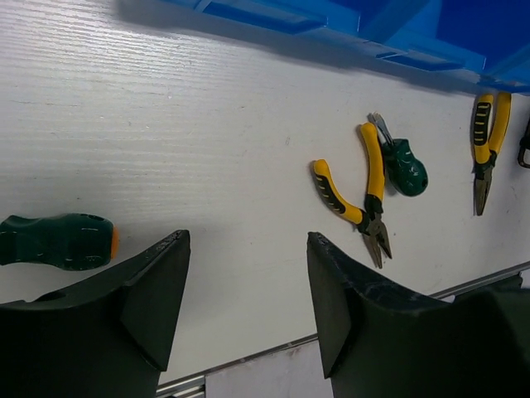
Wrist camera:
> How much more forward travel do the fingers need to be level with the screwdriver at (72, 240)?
Looks like 17 mm.
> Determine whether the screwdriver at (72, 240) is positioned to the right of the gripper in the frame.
No
